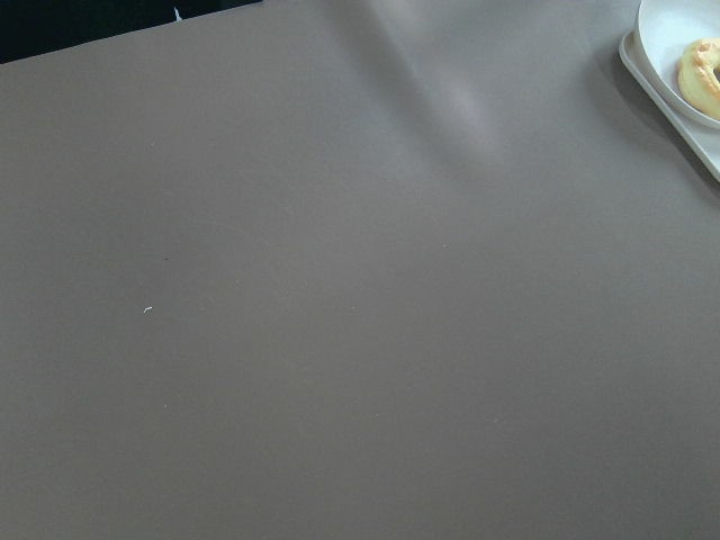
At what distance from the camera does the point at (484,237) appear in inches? 18.7 inches
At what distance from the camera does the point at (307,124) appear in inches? 19.3 inches
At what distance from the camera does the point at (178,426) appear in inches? 14.9 inches
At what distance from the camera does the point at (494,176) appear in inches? 19.7 inches
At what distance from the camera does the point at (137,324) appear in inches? 15.8 inches
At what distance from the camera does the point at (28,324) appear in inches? 15.3 inches
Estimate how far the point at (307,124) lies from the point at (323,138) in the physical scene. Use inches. 0.8 inches
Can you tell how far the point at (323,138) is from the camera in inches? 19.1 inches
